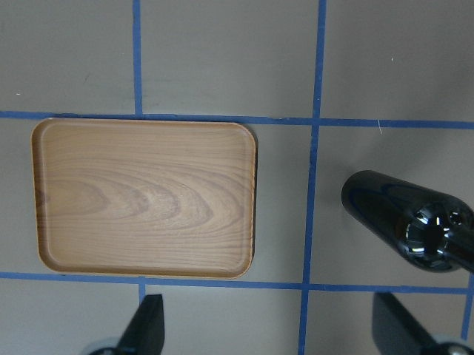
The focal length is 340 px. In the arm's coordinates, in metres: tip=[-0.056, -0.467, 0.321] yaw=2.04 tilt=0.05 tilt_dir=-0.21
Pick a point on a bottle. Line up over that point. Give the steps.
Bottle: at (424, 222)
Spot straight below the gripper: (255, 186)
Gap right in the image ≈ 0.140 m
Gap up in the image ≈ 0.001 m
Image right, in the arm's axes = (cos(yaw), sin(yaw)) = (cos(2.04), sin(2.04)) = (-0.452, 0.892)
Image up, in the arm's axes = (-sin(yaw), cos(yaw)) = (-0.892, -0.452)
Move = gap right × image right + gap up × image up = 0.140 × (-0.452, 0.892) + 0.001 × (-0.892, -0.452) = (-0.064, 0.124) m
Target = tip + move = (-0.056, -0.467) + (-0.064, 0.124) = (-0.120, -0.343) m
Length of the move = √((-0.064)² + 0.124²) = 0.140 m
Already lined up (within 0.02 m)? 0.140 ≥ 0.02, so no
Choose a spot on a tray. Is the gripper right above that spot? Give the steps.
Tray: at (138, 197)
Spot straight below the gripper: (255, 186)
Gap right in the image ≈ -0.166 m
Gap up in the image ≈ -0.017 m
Image right, in the arm's axes = (cos(yaw), sin(yaw)) = (cos(2.04), sin(2.04)) = (-0.452, 0.892)
Image up, in the arm's axes = (-sin(yaw), cos(yaw)) = (-0.892, -0.452)
Move = gap right × image right + gap up × image up = -0.166 × (-0.452, 0.892) + (-0.017) × (-0.892, -0.452) = (0.090, -0.140) m
Target = tip + move = (-0.056, -0.467) + (0.090, -0.140) = (0.034, -0.607) m
Length of the move = √(0.090² + (-0.140)²) = 0.166 m
Lined up (within 0.02 m)? 0.166 ≥ 0.02, so no
